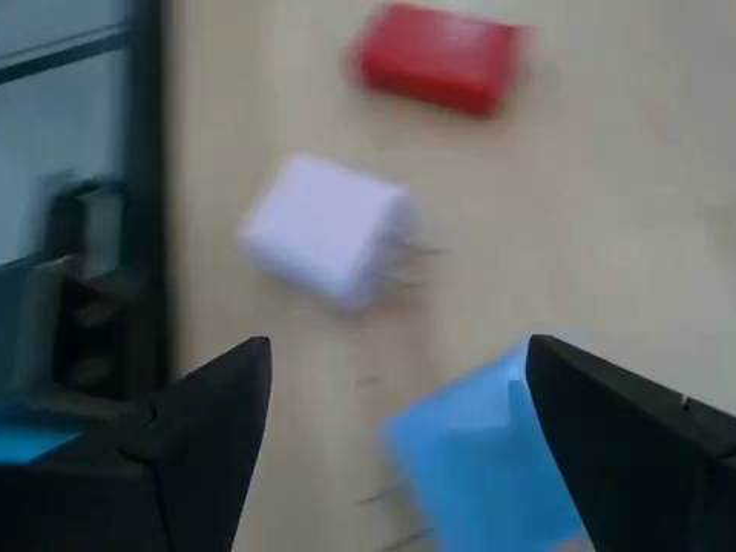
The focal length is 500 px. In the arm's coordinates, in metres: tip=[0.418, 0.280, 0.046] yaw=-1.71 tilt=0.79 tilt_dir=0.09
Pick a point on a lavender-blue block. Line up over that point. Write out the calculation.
Lavender-blue block: pixel (485, 451)
Where the gripper would land: (429, 397)
Error right in the picture ≈ 0.015 m
Error up in the picture ≈ -0.018 m
Picture right, in the arm's axes = (cos(yaw), sin(yaw)) = (cos(-1.71), sin(-1.71)) = (-0.139, -0.990)
Picture up, in the arm's axes = (-sin(yaw), cos(yaw)) = (0.990, -0.139)
Move = error right * picture right + error up * picture up = 0.015 * (-0.139, -0.990) + (-0.018) * (0.990, -0.139) = (-0.020, -0.012) m
New position = tip + move = (0.418, 0.280) + (-0.020, -0.012) = (0.398, 0.268) m
Distance to move = sqrt((-0.020)^2 + (-0.012)^2) = 0.023 m
Lined up before the move (within 0.02 m)? 0.023 >= 0.02, so no
